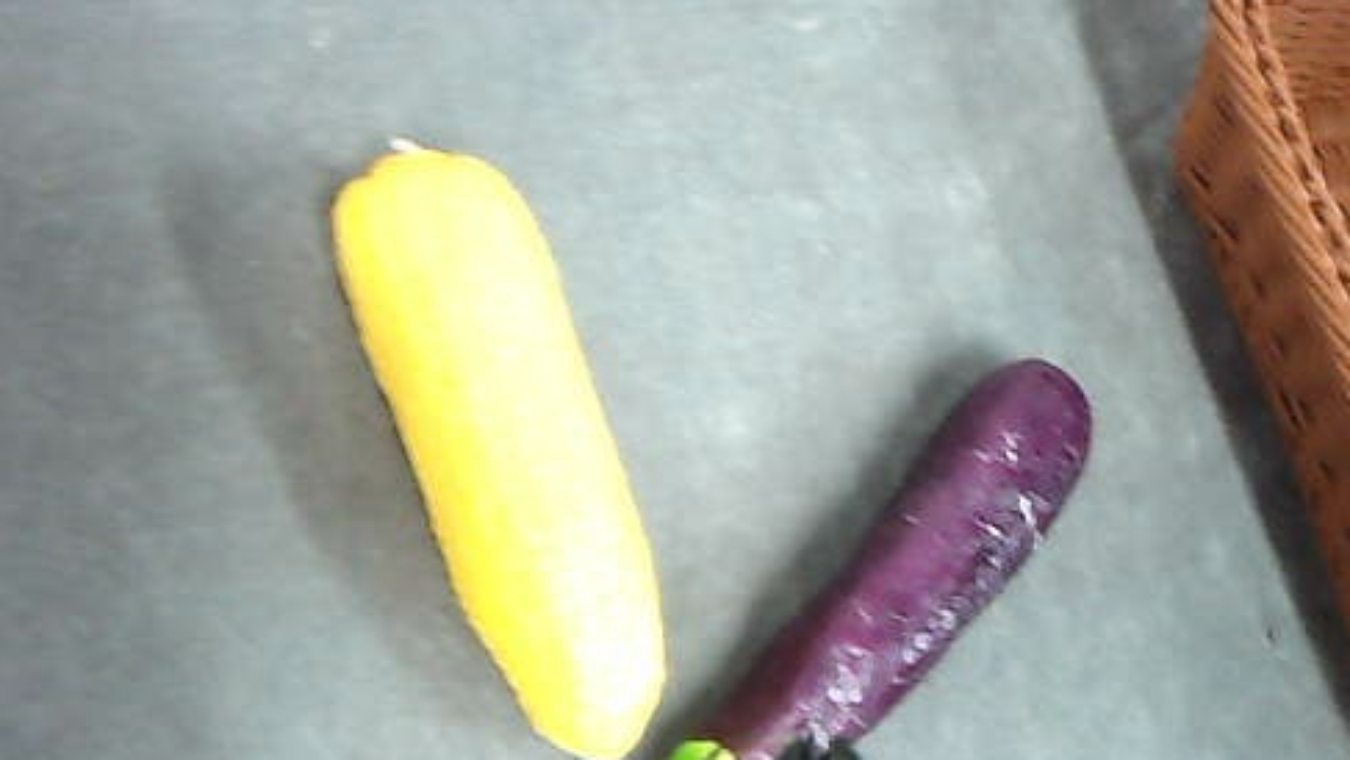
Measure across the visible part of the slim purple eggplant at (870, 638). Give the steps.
Real size ~ 3.1 cm
Opposite edges: (818, 595), (918, 678)
Size in pixels = sqrt((918 - 818)**2 + (678 - 595)**2) = 130 px
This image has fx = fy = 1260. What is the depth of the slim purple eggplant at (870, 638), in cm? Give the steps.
Distance = focal length * real size / size in pixels = 1260 * 3.1 / 130 = 30.0 cm
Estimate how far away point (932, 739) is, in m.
0.328
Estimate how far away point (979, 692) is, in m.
0.337
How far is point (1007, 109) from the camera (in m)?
0.402
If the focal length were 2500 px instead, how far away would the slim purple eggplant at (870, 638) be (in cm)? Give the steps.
Distance = focal length * real size / size in pixels = 2500 * 3.1 / 130 = 59.6 cm
